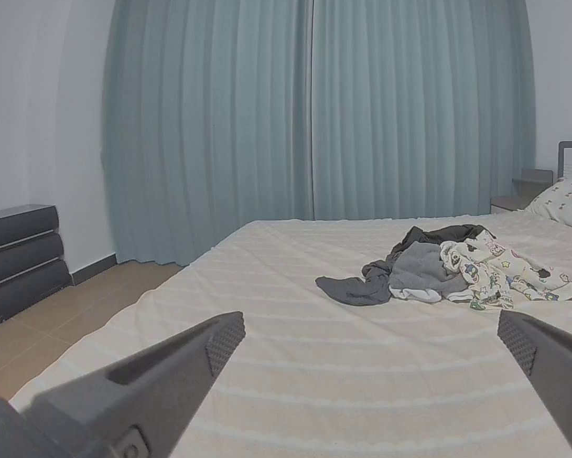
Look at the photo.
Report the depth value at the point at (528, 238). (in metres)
The distance between the lens and the point at (528, 238) is 0.800 metres.

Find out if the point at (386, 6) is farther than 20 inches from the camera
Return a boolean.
True

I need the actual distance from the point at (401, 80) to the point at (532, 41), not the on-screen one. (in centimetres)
The Euclidean distance from the point at (401, 80) to the point at (532, 41) measures 113.6 centimetres.

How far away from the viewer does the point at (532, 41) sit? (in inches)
Along the camera's viewing axis, the point at (532, 41) is 43.4 inches out.

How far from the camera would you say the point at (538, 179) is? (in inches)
The camera sees the point at (538, 179) at a depth of 50.8 inches.

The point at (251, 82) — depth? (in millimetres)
The point at (251, 82) lies at roughly 1657 millimetres from the camera.

